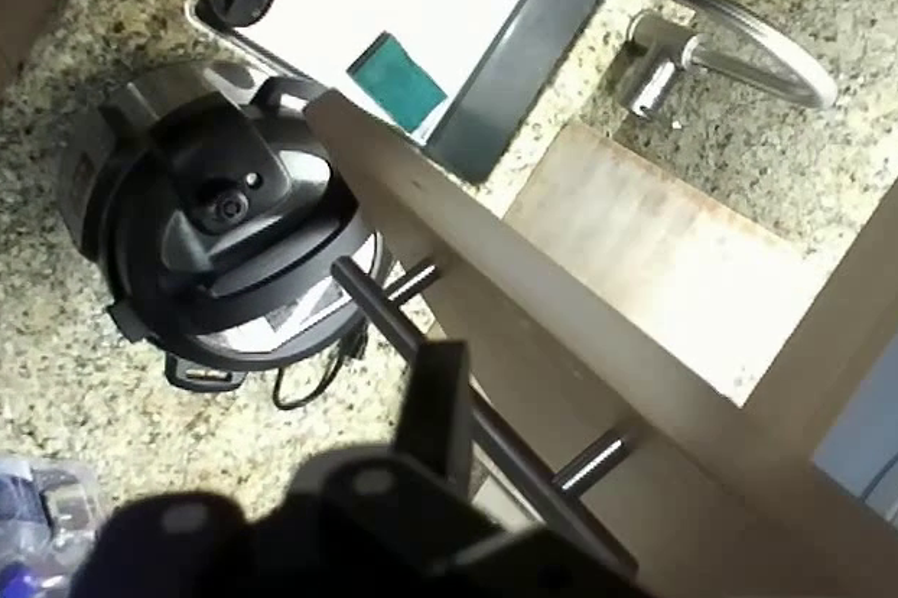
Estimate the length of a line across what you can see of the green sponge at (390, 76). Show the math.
Actual size ≈ 10.9 cm
Endpoints: (365, 51), (429, 115)
Size in pixels = √((429 − 365)² + (115 − 51)²) = 91 px
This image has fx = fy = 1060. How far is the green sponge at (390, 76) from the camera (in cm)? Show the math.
Distance = focal length × actual size / size in pixels = 1060 × 10.9 / 91 = 127.0 cm
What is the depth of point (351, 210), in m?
0.84
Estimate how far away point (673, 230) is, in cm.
110.1
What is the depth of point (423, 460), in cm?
12.4
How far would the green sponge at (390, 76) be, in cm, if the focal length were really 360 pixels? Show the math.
Distance = focal length × actual size / size in pixels = 360 × 10.9 / 91 = 43.1 cm
